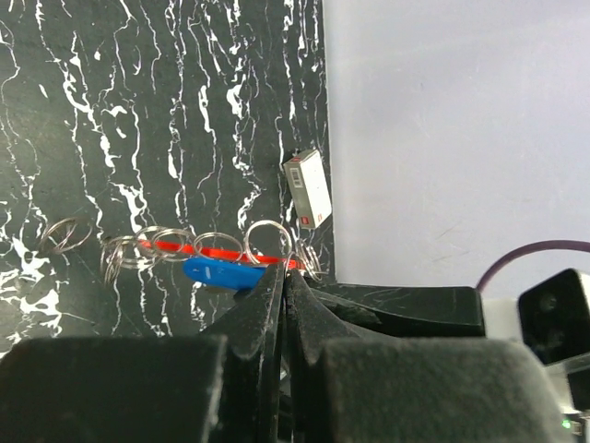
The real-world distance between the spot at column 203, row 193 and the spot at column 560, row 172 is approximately 50cm.
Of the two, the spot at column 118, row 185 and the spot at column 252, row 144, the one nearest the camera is the spot at column 118, row 185.
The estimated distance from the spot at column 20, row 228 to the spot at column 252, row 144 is 29cm.
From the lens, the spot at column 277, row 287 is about 11cm away.
